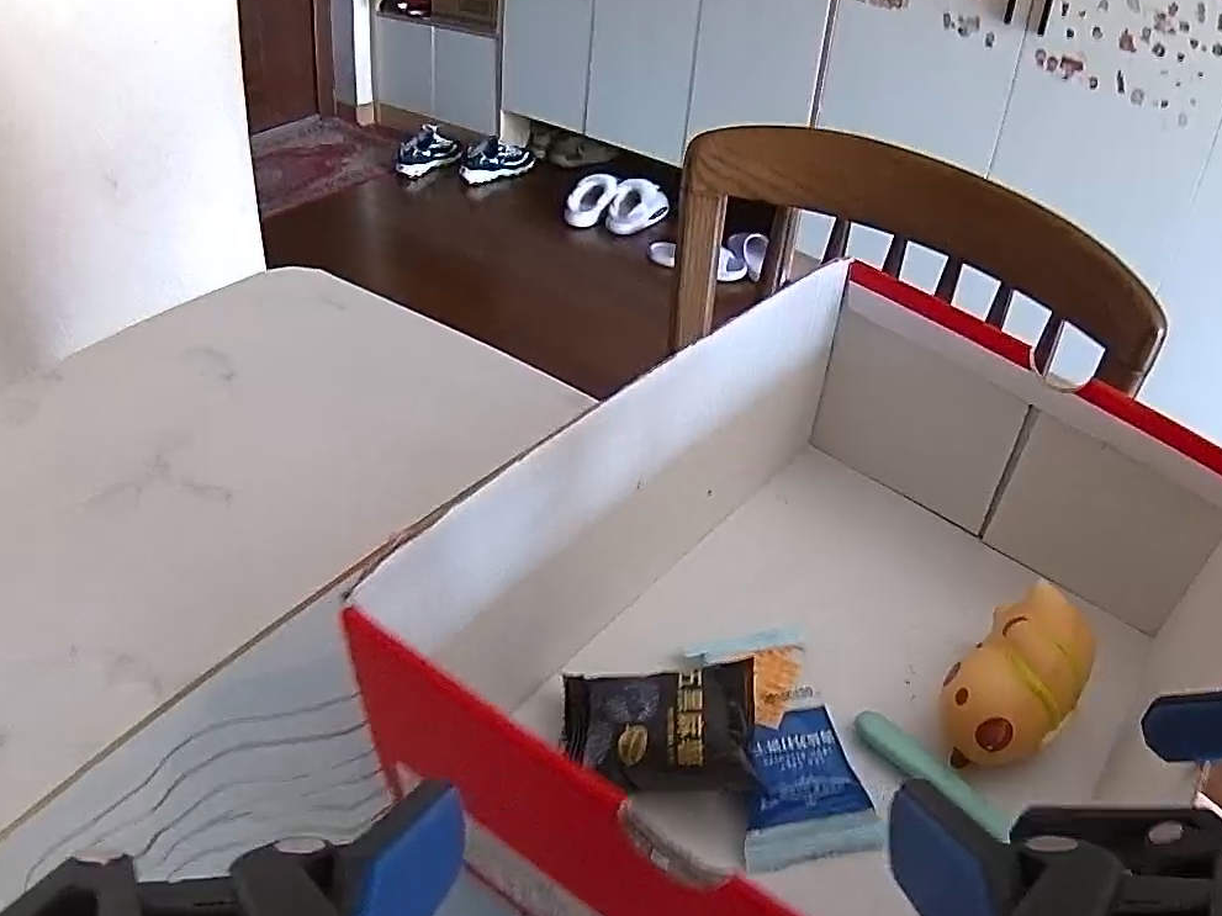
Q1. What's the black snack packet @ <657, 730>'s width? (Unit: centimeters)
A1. 4.0 cm

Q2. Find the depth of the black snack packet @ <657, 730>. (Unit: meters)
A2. 0.297 m

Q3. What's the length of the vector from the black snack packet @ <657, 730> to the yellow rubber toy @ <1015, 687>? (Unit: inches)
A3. 5.0 in

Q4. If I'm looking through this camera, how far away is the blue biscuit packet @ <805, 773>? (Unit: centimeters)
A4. 31.1 cm

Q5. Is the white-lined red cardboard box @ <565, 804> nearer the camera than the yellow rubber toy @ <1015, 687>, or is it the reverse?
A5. the white-lined red cardboard box

